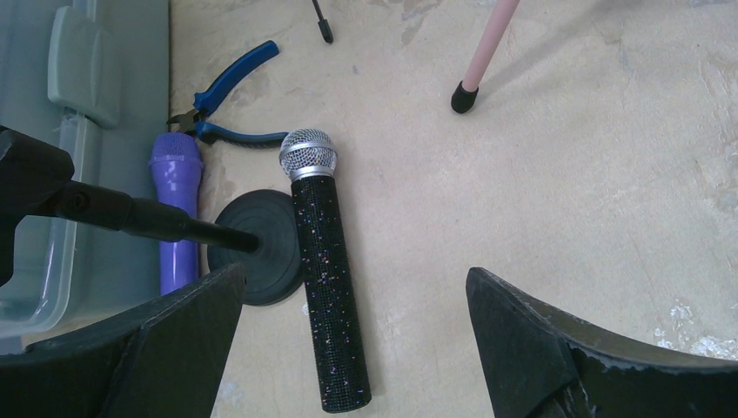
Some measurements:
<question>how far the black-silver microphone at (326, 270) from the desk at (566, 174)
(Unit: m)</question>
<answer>0.206</answer>
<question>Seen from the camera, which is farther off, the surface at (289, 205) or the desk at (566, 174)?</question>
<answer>surface at (289, 205)</answer>
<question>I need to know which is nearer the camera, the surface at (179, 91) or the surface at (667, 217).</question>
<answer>surface at (667, 217)</answer>
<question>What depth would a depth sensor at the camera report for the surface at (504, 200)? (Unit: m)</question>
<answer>0.308</answer>
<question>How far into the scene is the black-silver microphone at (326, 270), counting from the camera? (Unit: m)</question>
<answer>0.300</answer>
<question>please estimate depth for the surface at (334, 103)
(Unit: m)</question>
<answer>0.375</answer>
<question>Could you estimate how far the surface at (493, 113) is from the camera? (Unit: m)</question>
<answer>0.327</answer>
